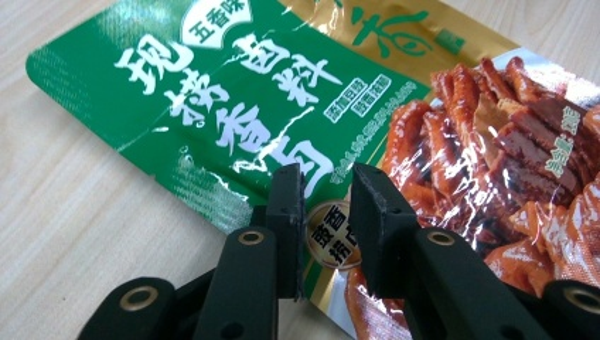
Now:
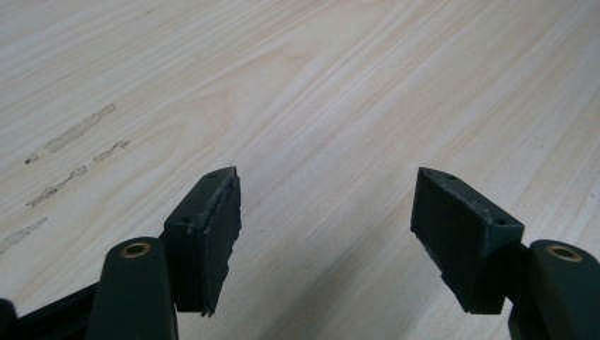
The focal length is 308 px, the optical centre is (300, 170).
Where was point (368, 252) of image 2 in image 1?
hidden
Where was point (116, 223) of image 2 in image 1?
out of view
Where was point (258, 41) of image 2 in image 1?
[45, 39]
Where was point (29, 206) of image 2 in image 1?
out of view
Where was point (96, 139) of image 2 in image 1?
out of view
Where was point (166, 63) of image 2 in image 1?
out of view
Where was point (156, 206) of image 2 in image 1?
out of view
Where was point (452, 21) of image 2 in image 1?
out of view
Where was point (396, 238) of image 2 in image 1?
hidden
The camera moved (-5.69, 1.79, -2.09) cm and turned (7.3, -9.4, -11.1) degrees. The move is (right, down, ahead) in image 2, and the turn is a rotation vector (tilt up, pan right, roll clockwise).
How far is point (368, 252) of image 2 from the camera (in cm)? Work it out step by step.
In image 1: hidden, so can't triangulate
Depth ≈ 13.4 cm
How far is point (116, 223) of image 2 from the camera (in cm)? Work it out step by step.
In image 1: out of view, so can't triangulate
Depth ≈ 14.0 cm
